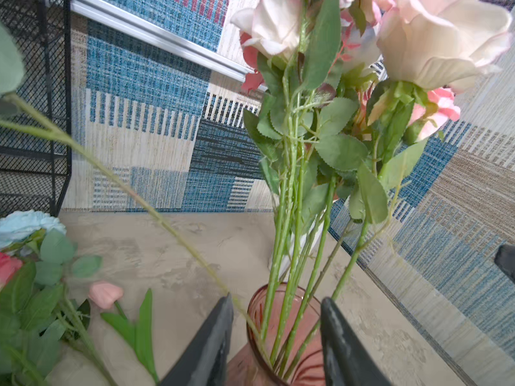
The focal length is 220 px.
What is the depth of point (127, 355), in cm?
31.1
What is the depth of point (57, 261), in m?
0.323
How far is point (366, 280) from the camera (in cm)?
67.8
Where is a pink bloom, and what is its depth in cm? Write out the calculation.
Pixel: (105, 294)
Opposite edges: (94, 283), (115, 301)
Apparent span = sqrt((115 - 94)**2 + (301 - 283)**2) = 28 px
Actual span ~ 4.3 cm
Depth = focal length * actual span / apparent span = 220 * 4.3 / 28 = 33.8 cm
